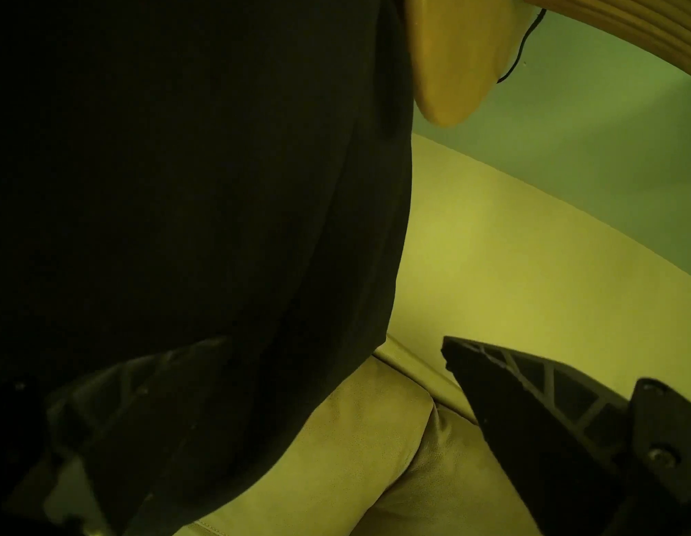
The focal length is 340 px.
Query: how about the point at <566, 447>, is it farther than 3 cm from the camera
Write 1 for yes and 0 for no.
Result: 1
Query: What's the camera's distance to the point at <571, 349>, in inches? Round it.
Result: 35 in
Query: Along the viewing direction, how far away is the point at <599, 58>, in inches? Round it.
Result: 24 in
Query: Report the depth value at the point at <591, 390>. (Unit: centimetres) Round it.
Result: 7 cm
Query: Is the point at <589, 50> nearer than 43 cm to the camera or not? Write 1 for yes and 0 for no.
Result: 0
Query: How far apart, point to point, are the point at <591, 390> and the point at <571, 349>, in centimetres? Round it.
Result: 103 cm
